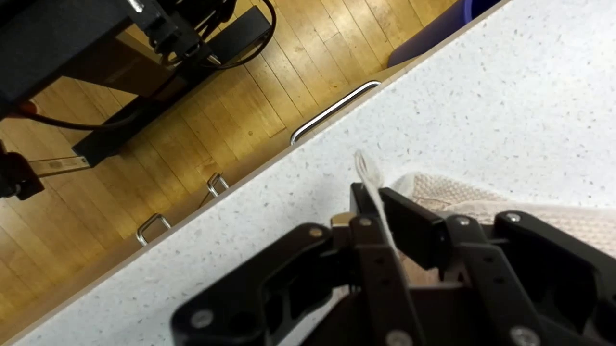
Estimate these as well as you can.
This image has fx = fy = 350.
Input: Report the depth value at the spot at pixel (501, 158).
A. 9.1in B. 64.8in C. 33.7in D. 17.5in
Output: A
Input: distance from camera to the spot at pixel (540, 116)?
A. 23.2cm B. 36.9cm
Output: A
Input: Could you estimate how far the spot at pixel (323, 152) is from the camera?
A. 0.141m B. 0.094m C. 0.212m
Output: C
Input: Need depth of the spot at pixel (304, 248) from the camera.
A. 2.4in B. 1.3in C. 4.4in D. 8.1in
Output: C
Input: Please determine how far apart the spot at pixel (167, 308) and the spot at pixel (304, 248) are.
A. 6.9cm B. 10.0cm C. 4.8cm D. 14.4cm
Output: D
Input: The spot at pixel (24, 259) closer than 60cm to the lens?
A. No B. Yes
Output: A
